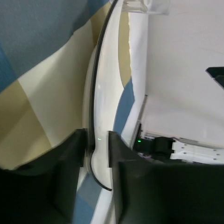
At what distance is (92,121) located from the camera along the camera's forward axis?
151 mm

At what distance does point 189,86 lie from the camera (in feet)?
2.801

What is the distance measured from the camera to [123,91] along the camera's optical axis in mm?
428

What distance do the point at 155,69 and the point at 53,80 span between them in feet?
2.439

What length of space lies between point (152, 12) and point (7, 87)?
264mm

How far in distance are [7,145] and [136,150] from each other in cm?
67.3

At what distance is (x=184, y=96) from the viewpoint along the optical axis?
0.896 metres

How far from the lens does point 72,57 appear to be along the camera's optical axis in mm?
198

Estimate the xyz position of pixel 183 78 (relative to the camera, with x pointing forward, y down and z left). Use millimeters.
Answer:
(837, -150, -320)

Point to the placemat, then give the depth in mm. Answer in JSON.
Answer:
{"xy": [15, 79], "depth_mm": 127}

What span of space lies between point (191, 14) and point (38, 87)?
704 mm

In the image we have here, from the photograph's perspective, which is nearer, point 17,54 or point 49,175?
point 49,175

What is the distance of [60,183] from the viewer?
0.240 feet

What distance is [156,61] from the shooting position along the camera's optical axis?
0.820 metres

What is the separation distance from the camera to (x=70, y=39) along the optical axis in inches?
7.40

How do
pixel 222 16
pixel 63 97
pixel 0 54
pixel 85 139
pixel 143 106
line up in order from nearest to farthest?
pixel 0 54, pixel 85 139, pixel 63 97, pixel 222 16, pixel 143 106

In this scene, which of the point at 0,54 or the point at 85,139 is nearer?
the point at 0,54

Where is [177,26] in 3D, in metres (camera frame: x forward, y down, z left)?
(0.706, -0.323, -0.250)
